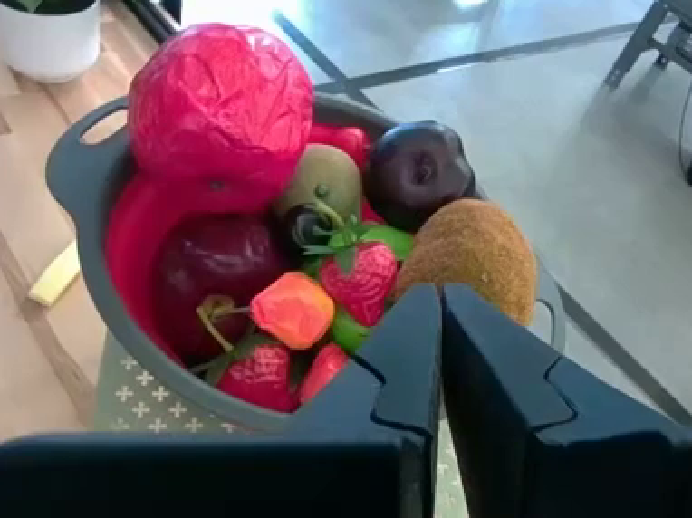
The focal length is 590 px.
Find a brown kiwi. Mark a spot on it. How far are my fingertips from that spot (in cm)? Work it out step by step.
Where the fingertips would meet: at (453, 314), depth ≈ 10.9 cm
Brown kiwi: at (473, 250), depth ≈ 23.6 cm
Forward = object depth - fingertip depth = 23.6 - 10.9 = 12.7 cm
Right of the fingertips ≈ 2.0 cm
Down from the fingertips ≈ -0.4 cm
Total distance = sqrt(forward^2 + right^2 + down^2) = sqrt(12.7^2 + 2.0^2 + (-0.4)^2) = 12.9 cm
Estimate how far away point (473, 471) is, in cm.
8.3
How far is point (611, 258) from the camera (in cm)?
207.1
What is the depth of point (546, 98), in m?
2.72
